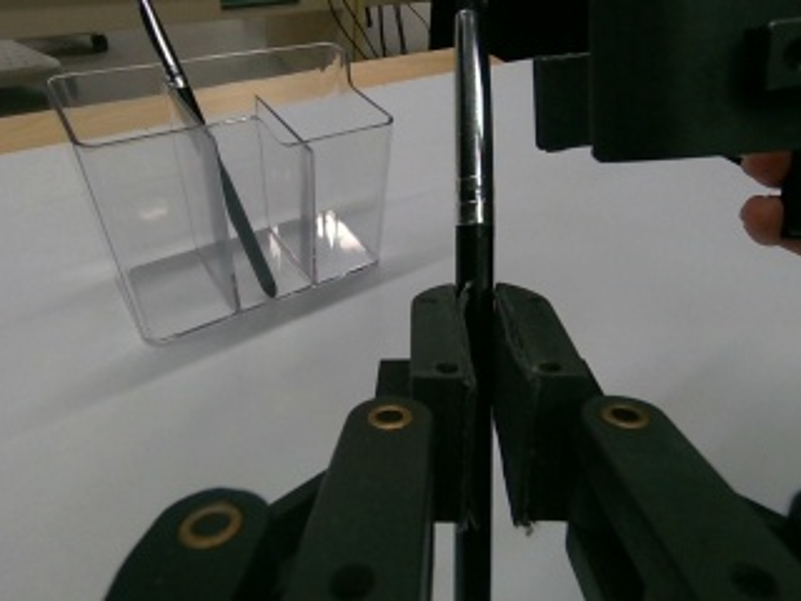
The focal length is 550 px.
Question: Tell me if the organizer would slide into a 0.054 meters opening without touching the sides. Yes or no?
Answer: No

